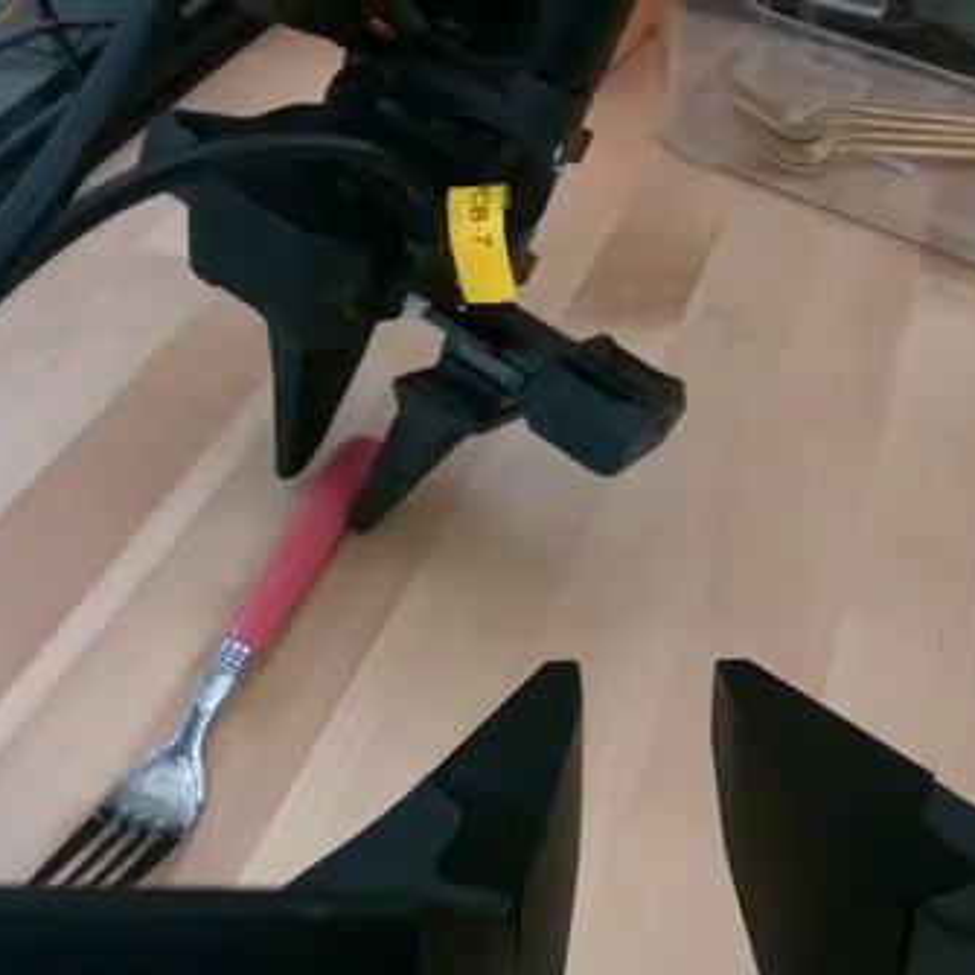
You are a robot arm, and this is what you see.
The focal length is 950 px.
- If you push the pink-red handle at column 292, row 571 sideways from its left side, as seen from the camera, does it move away from the gripper or toward the gripper?
- Toward the gripper
- Which vertical edge of the frame is the closest one to the pink-red handle, left or right?
- Left
